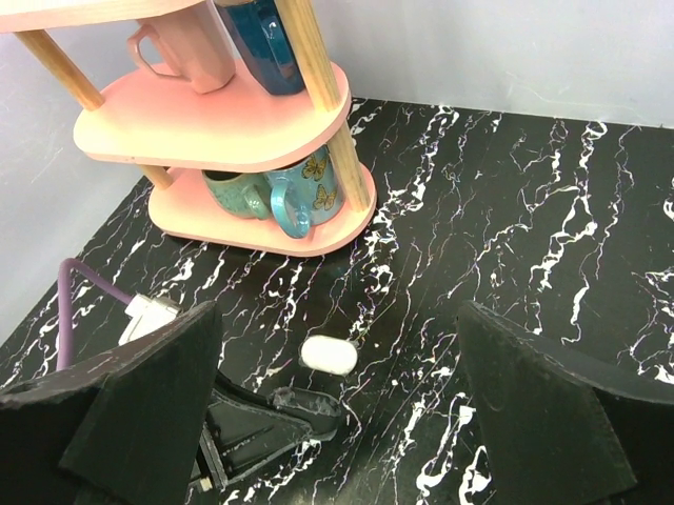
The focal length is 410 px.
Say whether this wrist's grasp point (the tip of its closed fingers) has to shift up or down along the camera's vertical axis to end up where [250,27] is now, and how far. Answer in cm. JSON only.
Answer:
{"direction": "up", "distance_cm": 23.5}

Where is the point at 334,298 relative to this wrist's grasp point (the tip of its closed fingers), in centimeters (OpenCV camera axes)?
(-0.7, 3.4, 38.4)

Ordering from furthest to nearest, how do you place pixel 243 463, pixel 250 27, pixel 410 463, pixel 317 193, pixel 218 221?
pixel 218 221
pixel 317 193
pixel 410 463
pixel 250 27
pixel 243 463

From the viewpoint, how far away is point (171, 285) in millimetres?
618

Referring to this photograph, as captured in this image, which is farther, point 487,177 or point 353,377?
point 487,177

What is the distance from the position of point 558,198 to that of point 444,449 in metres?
0.34

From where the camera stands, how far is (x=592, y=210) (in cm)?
50.3

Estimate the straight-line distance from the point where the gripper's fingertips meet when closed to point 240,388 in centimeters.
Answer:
26.7

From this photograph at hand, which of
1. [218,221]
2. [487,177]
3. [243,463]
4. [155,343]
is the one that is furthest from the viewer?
[218,221]

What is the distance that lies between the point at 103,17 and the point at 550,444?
393mm

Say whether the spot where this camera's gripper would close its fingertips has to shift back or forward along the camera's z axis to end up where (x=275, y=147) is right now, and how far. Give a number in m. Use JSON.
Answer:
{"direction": "forward", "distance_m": 0.271}

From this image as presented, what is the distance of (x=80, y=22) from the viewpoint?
1.075ft

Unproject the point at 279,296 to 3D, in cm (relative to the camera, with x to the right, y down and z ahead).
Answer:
(-8.3, 5.3, 55.7)

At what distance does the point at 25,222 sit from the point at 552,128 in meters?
0.83

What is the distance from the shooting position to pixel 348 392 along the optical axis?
1.522 feet

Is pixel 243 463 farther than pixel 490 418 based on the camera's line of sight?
Yes

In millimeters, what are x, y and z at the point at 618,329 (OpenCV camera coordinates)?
(289, 76, 425)

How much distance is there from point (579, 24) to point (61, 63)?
2.085 feet

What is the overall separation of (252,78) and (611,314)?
0.49 m

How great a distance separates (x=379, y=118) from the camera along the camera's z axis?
0.69 meters

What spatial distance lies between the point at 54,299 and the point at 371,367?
21.46 inches

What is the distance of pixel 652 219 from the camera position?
47.7cm

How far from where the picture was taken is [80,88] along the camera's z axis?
21.26 inches

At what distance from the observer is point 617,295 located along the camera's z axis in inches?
17.44

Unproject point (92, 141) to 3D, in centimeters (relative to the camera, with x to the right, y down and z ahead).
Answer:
(-31.9, -14.8, 52.3)

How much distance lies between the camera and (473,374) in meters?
0.13

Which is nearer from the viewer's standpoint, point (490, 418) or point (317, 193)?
point (490, 418)
